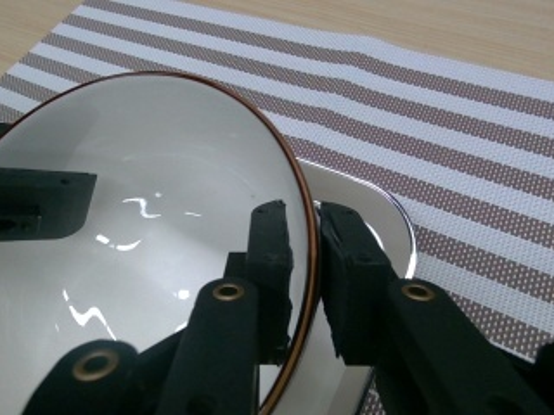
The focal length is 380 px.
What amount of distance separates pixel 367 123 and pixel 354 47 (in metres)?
0.059

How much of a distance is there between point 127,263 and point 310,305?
0.095 m

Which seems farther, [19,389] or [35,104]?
[35,104]

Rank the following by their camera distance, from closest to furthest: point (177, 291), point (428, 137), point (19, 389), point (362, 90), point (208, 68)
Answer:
point (19, 389) < point (177, 291) < point (428, 137) < point (362, 90) < point (208, 68)

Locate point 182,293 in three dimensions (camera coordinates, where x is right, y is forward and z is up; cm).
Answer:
(-3.6, 14.2, -3.2)

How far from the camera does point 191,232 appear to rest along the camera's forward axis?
0.142 meters

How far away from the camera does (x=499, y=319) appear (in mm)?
142

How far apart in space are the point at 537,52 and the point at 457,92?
0.173 feet

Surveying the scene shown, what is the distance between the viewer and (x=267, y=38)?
237 mm

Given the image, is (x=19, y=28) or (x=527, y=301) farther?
(x=19, y=28)

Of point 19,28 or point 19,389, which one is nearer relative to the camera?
point 19,389

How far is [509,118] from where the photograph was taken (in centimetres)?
18.5

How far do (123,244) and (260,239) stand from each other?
87 mm

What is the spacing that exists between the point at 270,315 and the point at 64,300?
0.098 metres

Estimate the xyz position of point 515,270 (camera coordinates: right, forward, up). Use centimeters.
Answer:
(9.4, 15.0, -2.5)

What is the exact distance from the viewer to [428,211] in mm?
166

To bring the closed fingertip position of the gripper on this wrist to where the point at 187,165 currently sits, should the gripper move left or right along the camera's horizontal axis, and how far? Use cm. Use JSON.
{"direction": "left", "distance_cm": 3.7}

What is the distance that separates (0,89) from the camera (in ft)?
0.814

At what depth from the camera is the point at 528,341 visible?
0.137m

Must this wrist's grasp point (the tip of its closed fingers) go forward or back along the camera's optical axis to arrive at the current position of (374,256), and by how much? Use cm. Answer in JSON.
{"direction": "back", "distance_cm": 4.0}

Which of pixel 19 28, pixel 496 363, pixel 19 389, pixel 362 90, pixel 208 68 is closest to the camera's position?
pixel 496 363

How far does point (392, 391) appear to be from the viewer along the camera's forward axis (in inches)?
2.63

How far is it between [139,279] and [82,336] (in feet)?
0.091

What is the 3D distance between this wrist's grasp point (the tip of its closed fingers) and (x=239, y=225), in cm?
2.5

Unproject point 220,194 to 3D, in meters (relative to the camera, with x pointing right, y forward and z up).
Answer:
(-0.019, 0.127, 0.004)

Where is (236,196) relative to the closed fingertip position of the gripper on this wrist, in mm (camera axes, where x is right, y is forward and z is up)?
(-20, 11, 10)

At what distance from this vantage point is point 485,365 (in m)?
0.051
